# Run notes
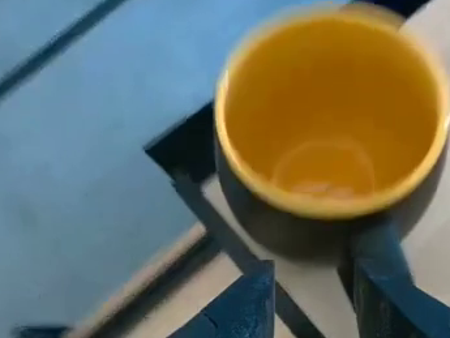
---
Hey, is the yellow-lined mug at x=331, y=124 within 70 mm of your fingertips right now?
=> nope
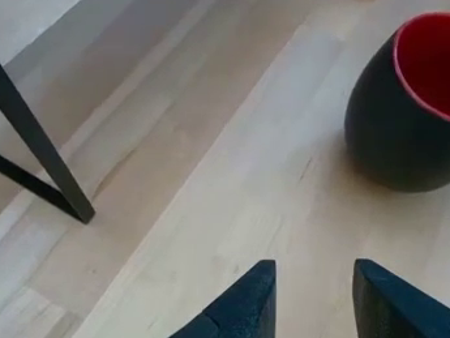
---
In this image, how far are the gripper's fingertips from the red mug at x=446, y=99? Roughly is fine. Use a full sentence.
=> The gap from the gripper tips to the red mug at x=446, y=99 is around 254 mm.
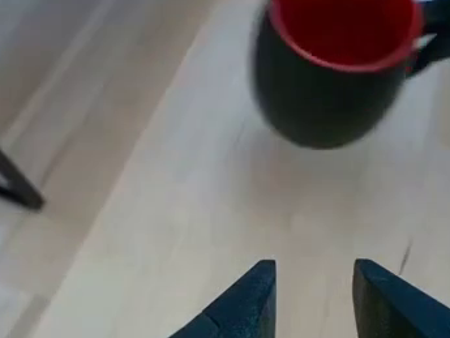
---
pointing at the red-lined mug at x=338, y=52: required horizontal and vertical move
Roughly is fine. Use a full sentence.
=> Pointing the fingers straight at the red-lined mug at x=338, y=52 calls for a shift of 33 mm right and 53 mm up.
